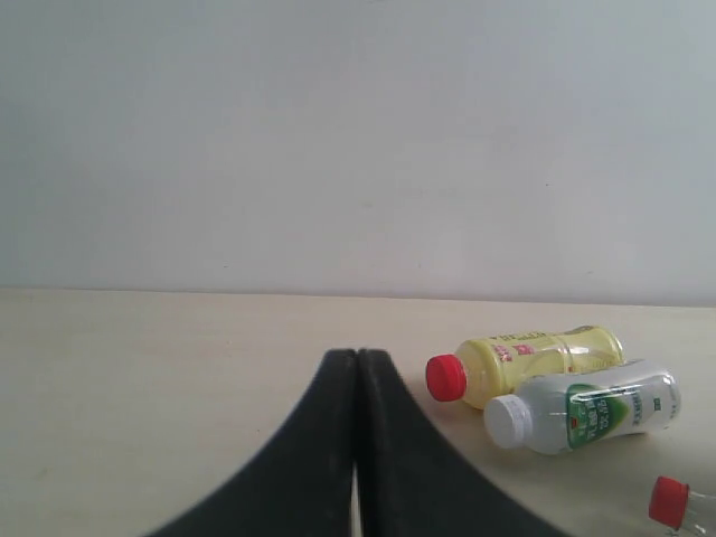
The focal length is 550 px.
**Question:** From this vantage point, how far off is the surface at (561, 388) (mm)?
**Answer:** approx. 447 millimeters

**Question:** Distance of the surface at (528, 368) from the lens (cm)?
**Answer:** approx. 50.1 centimeters

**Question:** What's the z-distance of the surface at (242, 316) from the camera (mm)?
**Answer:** approx. 643 millimeters

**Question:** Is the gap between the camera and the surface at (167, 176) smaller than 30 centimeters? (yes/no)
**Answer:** no

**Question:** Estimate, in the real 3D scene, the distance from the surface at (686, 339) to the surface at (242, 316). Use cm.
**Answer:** approx. 55.2 centimeters

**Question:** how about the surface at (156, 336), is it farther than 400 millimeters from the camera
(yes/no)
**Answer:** yes

